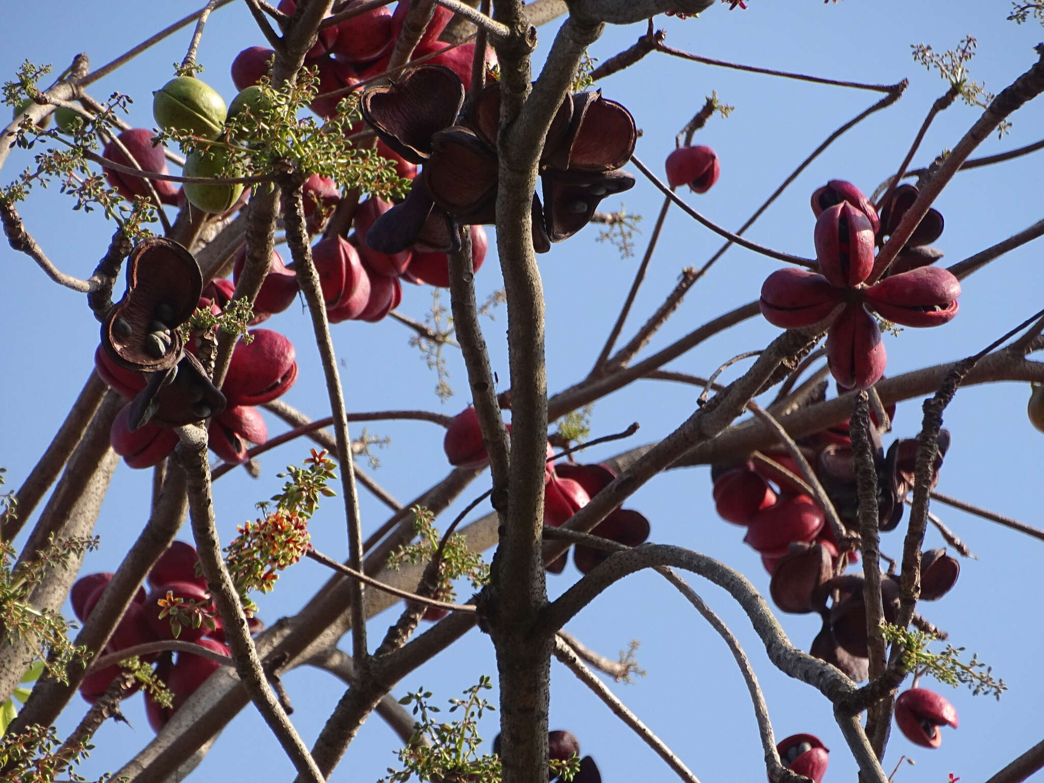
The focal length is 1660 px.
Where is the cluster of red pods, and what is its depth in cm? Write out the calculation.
Location: (862, 280)
Edge pixels: (831, 372), (912, 186)
Apparent span = sqrt((912 - 831)^2 + (372 - 186)^2) = 203 px
True span ≈ 16.8 cm
Distance = focal length * true span / apparent span = 1660 * 16.8 / 203 = 137.4 cm
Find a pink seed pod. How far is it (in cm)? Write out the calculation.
Location: (917, 296)
Edge pixels: (866, 299), (960, 294)
Apparent span = sqrt((960 - 866)^2 + (299 - 294)^2) = 94 px
True span ≈ 7.6 cm
Distance = focal length * true span / apparent span = 1660 * 7.6 / 94 = 134.2 cm
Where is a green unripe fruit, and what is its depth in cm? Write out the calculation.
Location: (189, 107)
Edge pixels: (153, 95), (224, 118)
Apparent span = sqrt((224 - 153)^2 + (118 - 95)^2) = 75 px
True span ≈ 6.8 cm
Distance = focal length * true span / apparent span = 1660 * 6.8 / 75 = 150.5 cm
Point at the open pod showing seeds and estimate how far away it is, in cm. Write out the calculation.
Location: (153, 307)
Edge pixels: (132, 368), (175, 242)
Apparent span = sqrt((175 - 132)^2 + (368 - 242)^2) = 133 px
True span ≈ 9.4 cm
Distance = focal length * true span / apparent span = 1660 * 9.4 / 133 = 117.3 cm
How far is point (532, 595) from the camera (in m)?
1.318
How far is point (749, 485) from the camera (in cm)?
201.7
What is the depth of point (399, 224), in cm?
126.7
